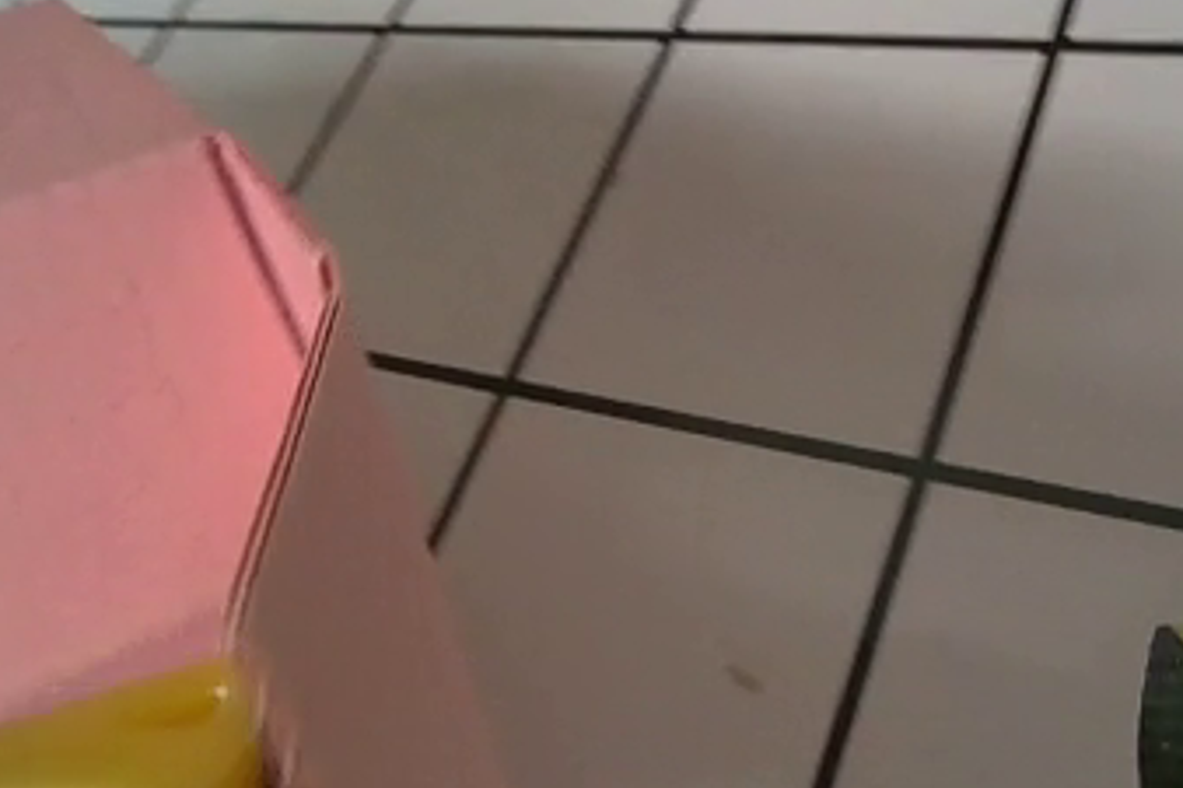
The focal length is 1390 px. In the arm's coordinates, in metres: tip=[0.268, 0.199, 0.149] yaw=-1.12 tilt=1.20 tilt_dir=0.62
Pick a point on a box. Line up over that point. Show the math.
Box: at (61, 358)
Going straight down, the gripper lands: below the picture
Gap right in the picture ≈ -0.065 m
Gap up in the picture ≈ 0.038 m
Picture right, in the arm's axes = (cos(yaw), sin(yaw)) = (cos(-1.12), sin(-1.12)) = (0.436, -0.900)
Picture up, in the arm's axes = (-sin(yaw), cos(yaw)) = (0.900, 0.436)
Move = gap right × picture right + gap up × picture up = -0.065 × (0.436, -0.900) + 0.038 × (0.900, 0.436) = (0.006, 0.075) m
New position = tip + move = (0.268, 0.199) + (0.006, 0.075) = (0.274, 0.274) m
Distance to move = √(0.006² + 0.075²) = 0.075 m
Lined up already (within 0.02 m)? 0.075 ≥ 0.02, so no
